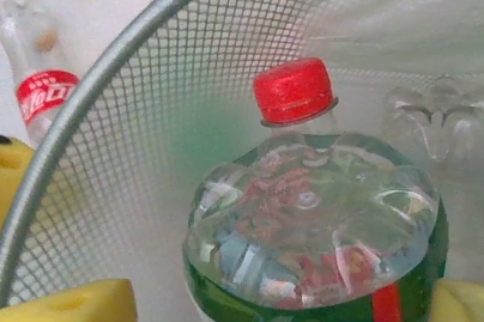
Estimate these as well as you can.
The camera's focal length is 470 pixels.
Would a move to the left bring the gripper in line with the bottle located at column 46, row 80? (Y/N) Answer: Y.
Forward gap along the gripper's pointing direction between gripper tips and the bottle located at column 46, row 80? Answer: In the pointing direction, the distance still to close between the jaws and the bottle located at column 46, row 80 is 35.2 cm.
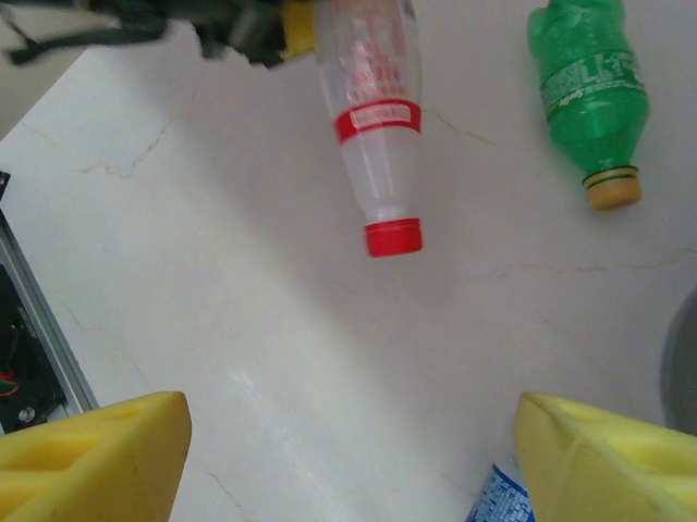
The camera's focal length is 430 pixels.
Would a move to the left bring the gripper in line with the green bottle located at column 594, row 92? (Y/N) Answer: N.
Forward gap along the gripper's pointing direction between gripper tips and the blue label located at column 504, row 500? Answer: In the pointing direction, the distance still to close between the jaws and the blue label located at column 504, row 500 is 8.3 cm.
